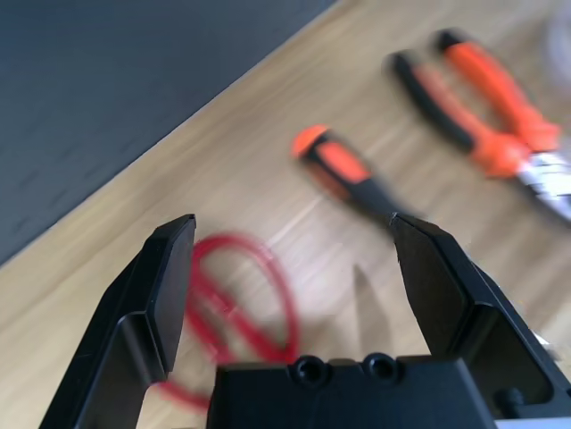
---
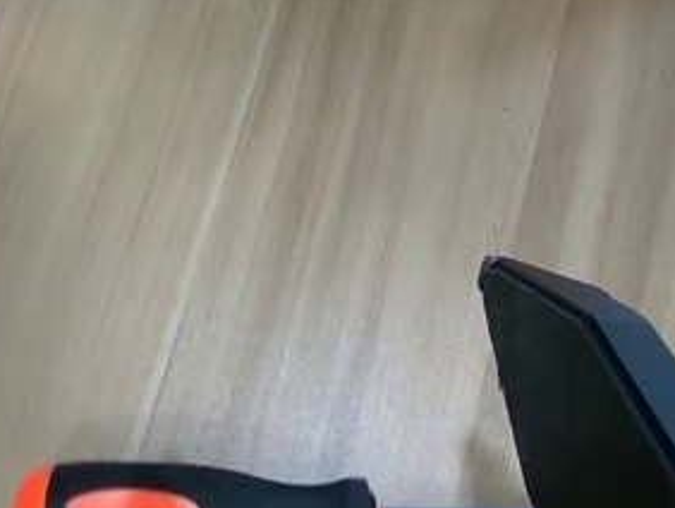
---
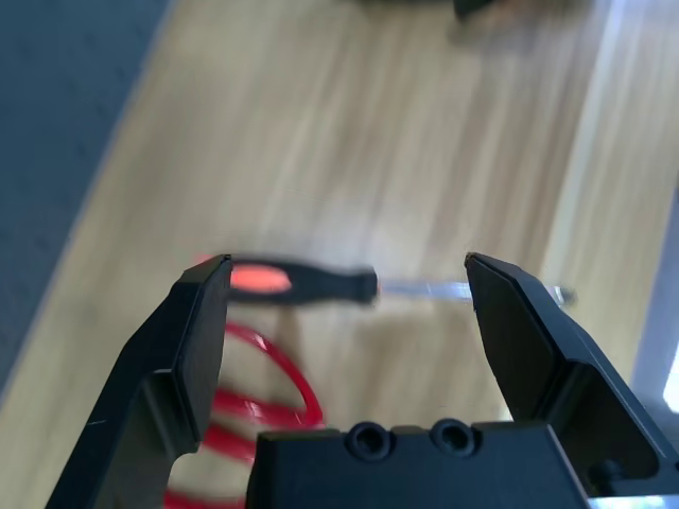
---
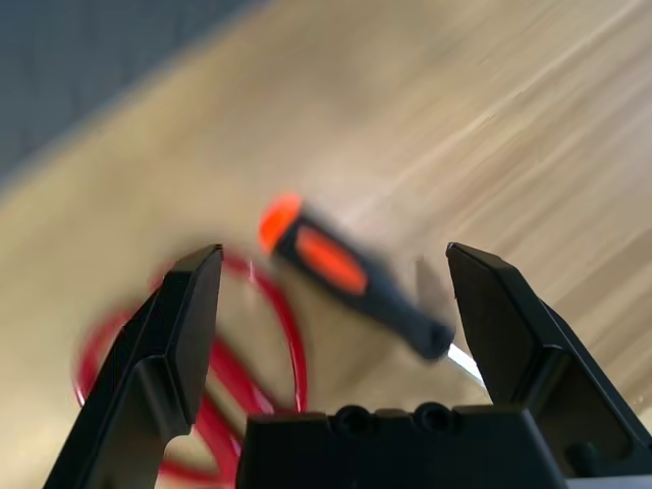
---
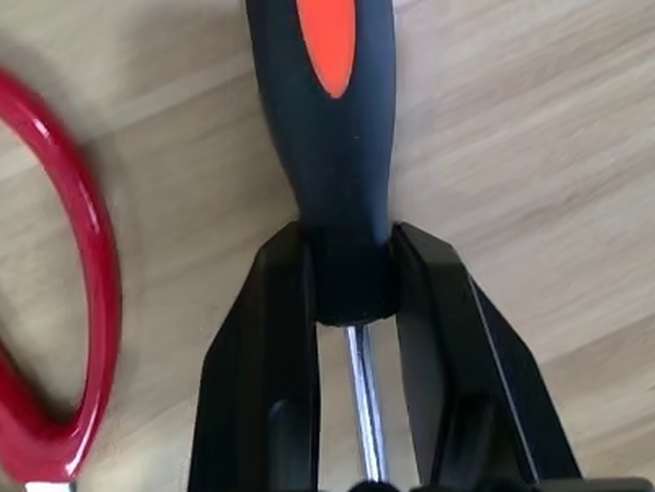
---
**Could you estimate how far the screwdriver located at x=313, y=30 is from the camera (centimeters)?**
11.2 cm

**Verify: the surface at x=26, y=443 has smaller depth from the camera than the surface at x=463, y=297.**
no

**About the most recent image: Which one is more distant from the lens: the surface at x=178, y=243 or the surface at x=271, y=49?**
the surface at x=178, y=243

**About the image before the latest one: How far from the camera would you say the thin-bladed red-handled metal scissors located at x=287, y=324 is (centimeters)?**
17.2 cm

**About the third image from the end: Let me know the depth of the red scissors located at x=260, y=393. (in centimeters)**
21.0 cm

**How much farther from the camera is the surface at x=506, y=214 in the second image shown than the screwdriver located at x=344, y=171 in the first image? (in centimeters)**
5.3 cm

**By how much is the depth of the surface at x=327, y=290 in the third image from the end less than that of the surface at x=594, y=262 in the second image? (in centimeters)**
3.6 cm

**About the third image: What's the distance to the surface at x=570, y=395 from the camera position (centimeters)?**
8.3 cm

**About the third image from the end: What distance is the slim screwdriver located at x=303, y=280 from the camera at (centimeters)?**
21.5 cm

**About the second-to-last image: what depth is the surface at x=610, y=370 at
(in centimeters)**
15.9 cm

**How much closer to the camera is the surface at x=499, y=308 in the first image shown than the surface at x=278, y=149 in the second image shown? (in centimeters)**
19.1 cm

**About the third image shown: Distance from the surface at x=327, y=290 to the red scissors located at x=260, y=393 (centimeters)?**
6.2 cm

